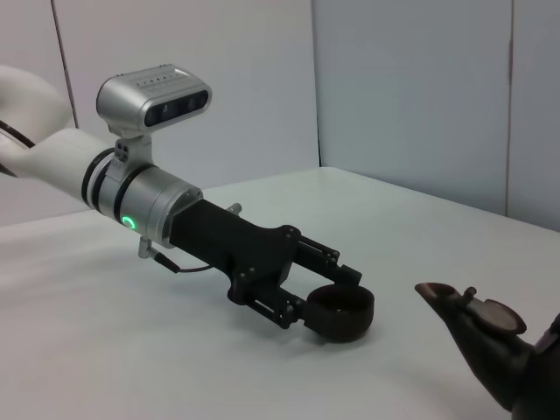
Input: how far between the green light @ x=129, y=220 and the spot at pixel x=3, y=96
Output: roughly 16.2 centimetres
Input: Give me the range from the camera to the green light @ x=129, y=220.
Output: roughly 40.6 centimetres
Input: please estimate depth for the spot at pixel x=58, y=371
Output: roughly 38.2 centimetres
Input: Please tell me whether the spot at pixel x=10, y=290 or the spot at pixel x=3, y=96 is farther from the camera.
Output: the spot at pixel x=10, y=290
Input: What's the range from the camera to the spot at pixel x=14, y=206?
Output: roughly 74.5 centimetres
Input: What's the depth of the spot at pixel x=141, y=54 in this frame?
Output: roughly 76.3 centimetres
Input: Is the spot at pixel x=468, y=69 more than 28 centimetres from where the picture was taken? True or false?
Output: true
